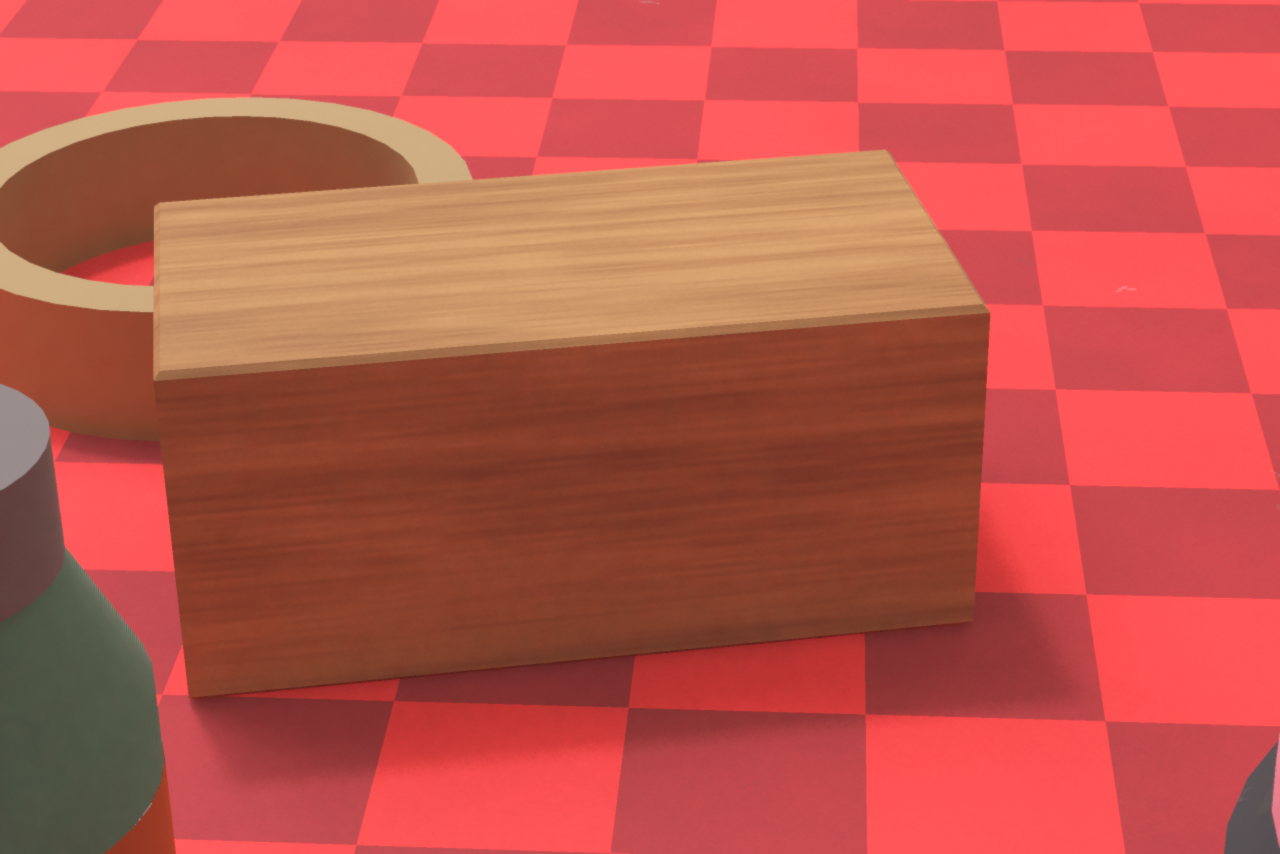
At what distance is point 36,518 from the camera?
24.7 cm

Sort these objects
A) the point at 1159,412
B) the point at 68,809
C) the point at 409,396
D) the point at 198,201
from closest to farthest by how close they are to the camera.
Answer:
the point at 68,809 → the point at 409,396 → the point at 198,201 → the point at 1159,412

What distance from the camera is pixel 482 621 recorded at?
0.38m

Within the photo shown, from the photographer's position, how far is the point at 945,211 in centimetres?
52.5

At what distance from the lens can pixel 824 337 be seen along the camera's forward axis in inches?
14.38

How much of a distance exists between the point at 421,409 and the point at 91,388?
10.3 cm

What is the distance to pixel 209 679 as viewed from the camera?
1.232ft

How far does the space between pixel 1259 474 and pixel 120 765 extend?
0.762 feet

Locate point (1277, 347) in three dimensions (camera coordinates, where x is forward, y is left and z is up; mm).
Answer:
(471, -113, 14)

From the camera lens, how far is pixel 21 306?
44.1 cm

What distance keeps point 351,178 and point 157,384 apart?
16.0cm

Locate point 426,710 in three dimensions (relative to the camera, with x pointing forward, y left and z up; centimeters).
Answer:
(37.5, 3.0, -4.0)

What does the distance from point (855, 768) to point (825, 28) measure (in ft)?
0.96

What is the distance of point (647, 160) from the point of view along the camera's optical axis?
54.9 cm

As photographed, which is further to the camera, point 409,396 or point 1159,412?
point 1159,412

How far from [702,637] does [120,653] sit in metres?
0.14

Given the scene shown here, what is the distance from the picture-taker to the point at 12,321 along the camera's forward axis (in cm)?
44.4

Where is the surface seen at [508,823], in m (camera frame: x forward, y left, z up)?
(0.351, 0.017, -0.052)

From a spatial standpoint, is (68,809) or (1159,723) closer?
(68,809)

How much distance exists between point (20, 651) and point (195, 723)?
127mm

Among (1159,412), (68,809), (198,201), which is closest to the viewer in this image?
(68,809)

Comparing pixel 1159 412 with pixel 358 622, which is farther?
pixel 1159 412

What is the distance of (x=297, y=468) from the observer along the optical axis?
36.2 centimetres
